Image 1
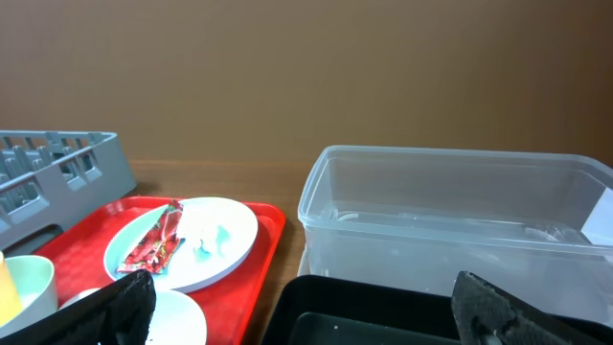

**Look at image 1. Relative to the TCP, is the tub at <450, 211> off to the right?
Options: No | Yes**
Yes

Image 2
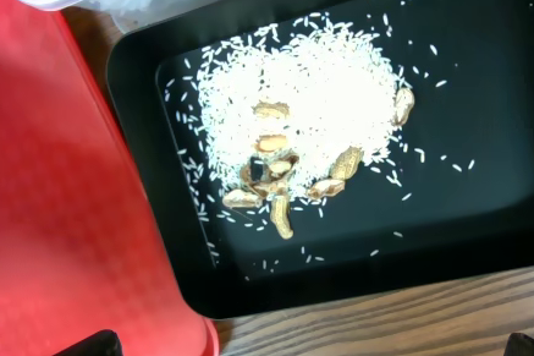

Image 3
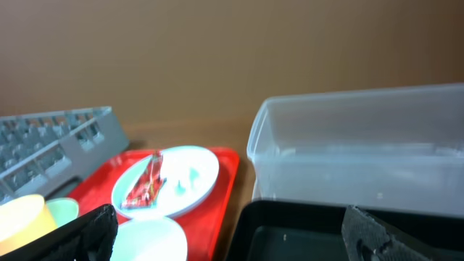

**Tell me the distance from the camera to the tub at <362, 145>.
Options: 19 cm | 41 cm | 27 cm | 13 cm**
41 cm

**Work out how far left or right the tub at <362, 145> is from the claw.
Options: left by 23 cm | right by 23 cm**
right by 23 cm

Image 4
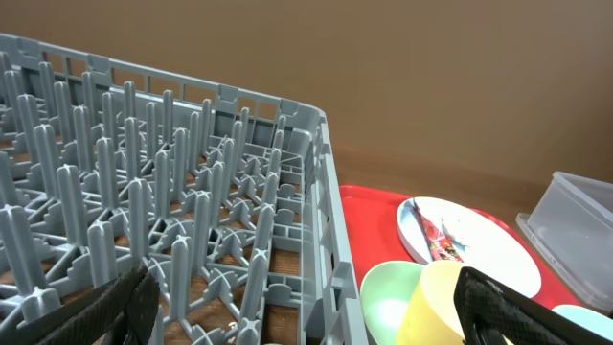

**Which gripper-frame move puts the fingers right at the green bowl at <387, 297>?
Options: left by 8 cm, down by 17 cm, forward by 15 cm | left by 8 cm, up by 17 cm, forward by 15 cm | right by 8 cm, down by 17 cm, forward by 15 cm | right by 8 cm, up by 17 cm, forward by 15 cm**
right by 8 cm, down by 17 cm, forward by 15 cm

